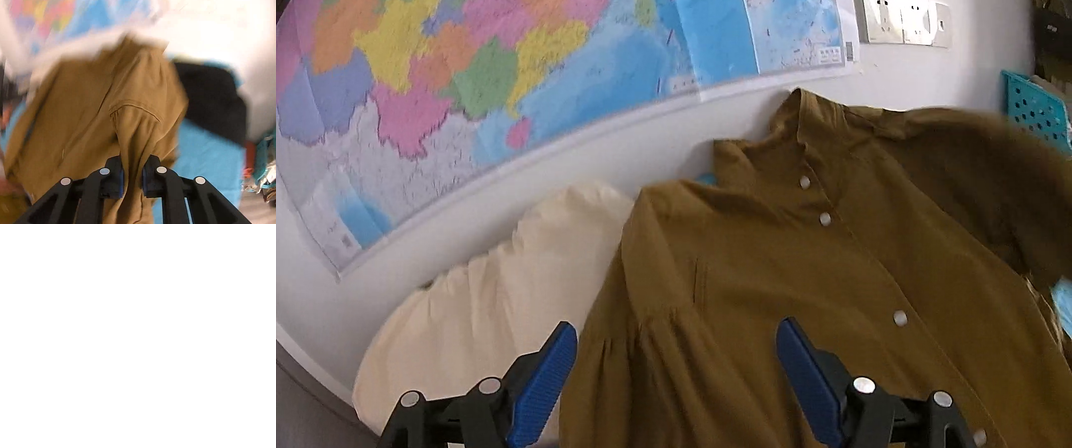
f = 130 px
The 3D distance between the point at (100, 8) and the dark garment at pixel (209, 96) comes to 42.4 cm.
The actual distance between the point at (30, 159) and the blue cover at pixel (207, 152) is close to 44.2 cm.
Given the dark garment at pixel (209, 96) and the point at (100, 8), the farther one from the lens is the point at (100, 8).
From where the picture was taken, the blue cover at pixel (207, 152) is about 21.1 cm away.
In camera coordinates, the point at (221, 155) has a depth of 20.1 cm.
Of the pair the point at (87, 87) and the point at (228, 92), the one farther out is the point at (87, 87).
